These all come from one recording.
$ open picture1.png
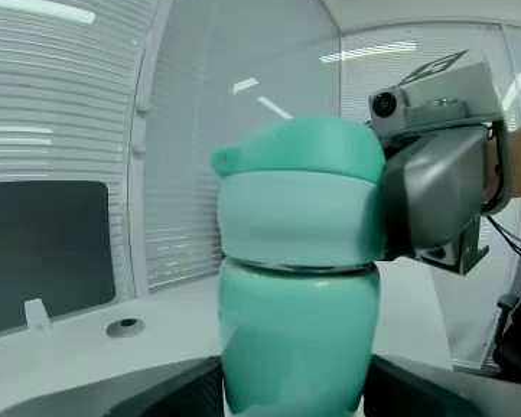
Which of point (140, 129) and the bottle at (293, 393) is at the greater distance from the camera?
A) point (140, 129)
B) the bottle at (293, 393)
A)
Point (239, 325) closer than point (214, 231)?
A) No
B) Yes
B)
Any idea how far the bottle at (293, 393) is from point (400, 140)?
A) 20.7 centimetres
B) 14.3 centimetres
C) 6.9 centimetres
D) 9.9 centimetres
B)
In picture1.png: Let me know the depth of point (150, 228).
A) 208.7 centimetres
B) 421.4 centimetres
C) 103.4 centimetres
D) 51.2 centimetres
D)
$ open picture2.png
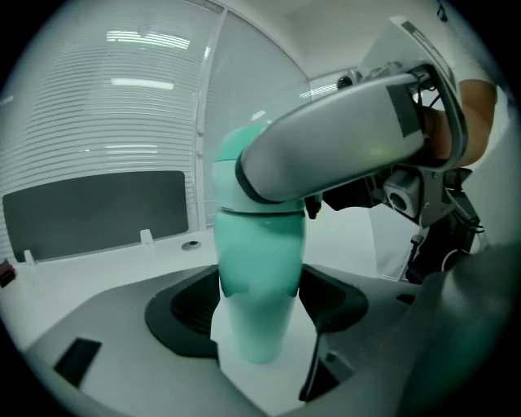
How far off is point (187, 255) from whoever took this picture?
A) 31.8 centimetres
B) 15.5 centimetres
A)
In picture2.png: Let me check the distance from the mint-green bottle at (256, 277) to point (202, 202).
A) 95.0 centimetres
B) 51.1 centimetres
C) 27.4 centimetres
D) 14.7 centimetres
B)
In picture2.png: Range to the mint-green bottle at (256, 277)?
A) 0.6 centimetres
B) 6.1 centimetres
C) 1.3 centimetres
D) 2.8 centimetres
B)
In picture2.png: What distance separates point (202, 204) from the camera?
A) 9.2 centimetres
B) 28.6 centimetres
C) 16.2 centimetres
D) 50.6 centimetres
D)
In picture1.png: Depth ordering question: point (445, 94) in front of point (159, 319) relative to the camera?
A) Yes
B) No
A)
